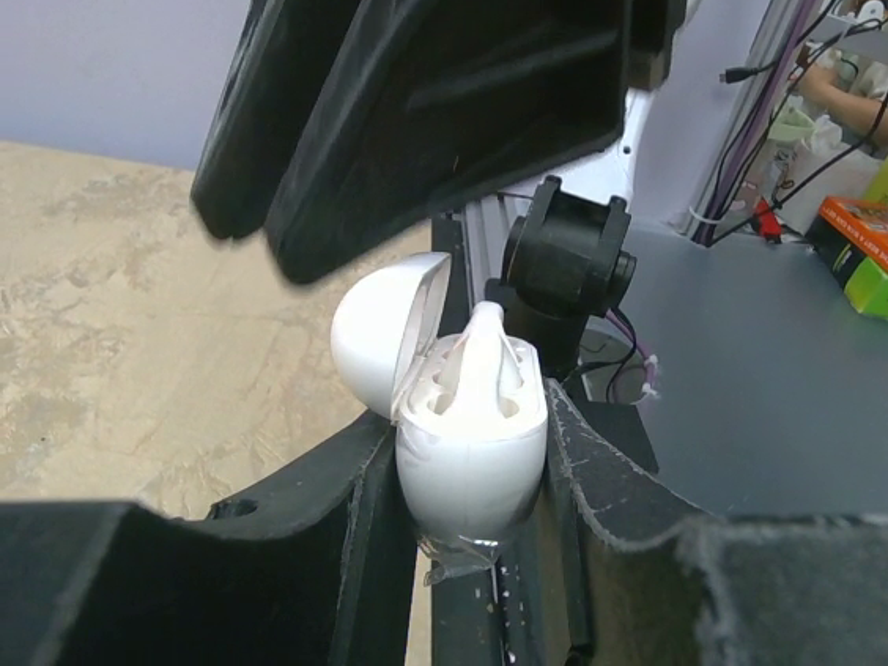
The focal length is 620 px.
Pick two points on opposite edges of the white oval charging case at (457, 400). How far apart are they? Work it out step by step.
True span ≈ 5.1 cm
Edges: (389, 266), (519, 522)
Span in pixels = √((519 − 389)² + (522 − 266)²) = 287 px
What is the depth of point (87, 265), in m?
0.478
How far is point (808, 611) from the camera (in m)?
0.030
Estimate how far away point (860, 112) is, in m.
0.752
